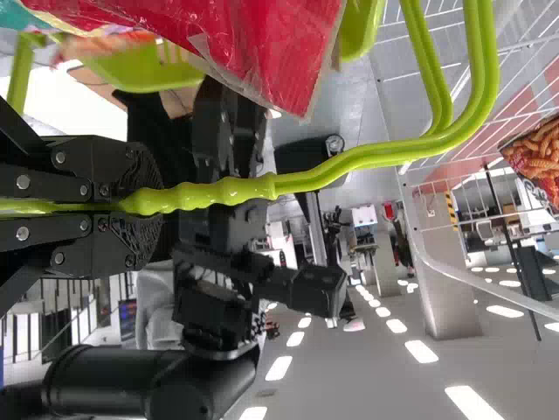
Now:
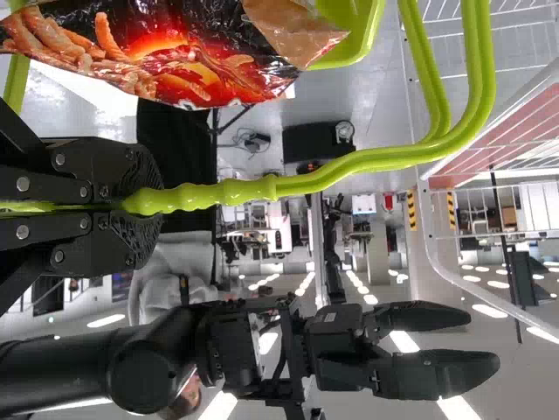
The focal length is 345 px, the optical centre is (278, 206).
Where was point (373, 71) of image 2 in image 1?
[354, 83]
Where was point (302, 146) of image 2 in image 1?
[294, 161]
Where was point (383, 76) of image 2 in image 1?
[365, 87]
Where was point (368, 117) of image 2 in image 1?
[356, 129]
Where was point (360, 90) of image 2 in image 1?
[345, 103]
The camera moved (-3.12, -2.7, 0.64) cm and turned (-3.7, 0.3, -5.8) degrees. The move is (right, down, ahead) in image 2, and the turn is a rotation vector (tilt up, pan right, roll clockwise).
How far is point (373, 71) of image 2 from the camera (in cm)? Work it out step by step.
Match in image 1: (354, 83)
Lens distortion: small
Corrected for the turn = (354, 83) rotated by (3.7, -0.3, 5.8) degrees = (367, 66)
Shift in x = 367 − 373 = -6 px, too small to triangulate
Depth by eye ≈ 201.9 cm
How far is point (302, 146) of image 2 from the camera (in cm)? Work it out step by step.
Match in image 1: (294, 161)
Lens distortion: small
Corrected for the turn = (294, 161) rotated by (3.7, -0.3, 5.8) degrees = (298, 140)
Shift in y = 140 − 146 = -6 px, too small to triangulate
Depth by eye ≈ 275.5 cm
